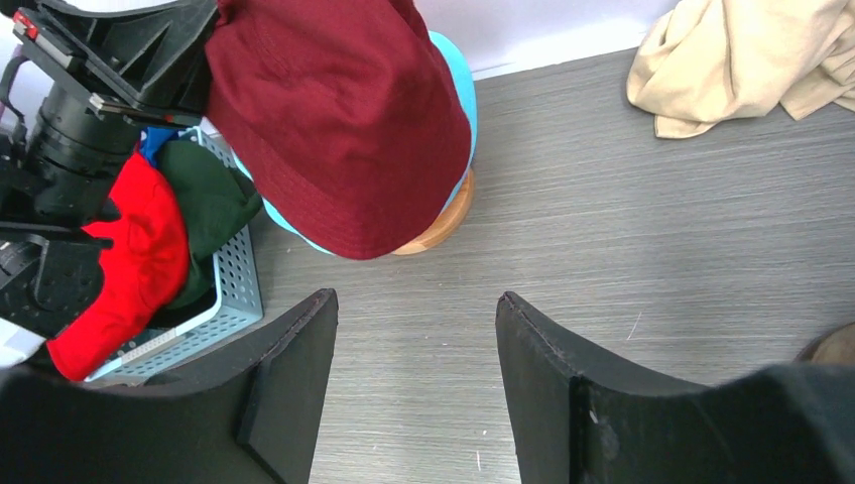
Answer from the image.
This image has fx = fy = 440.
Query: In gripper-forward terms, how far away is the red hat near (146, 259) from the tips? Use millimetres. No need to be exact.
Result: 213 millimetres
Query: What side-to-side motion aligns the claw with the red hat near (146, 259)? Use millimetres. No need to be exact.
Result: 298 millimetres left
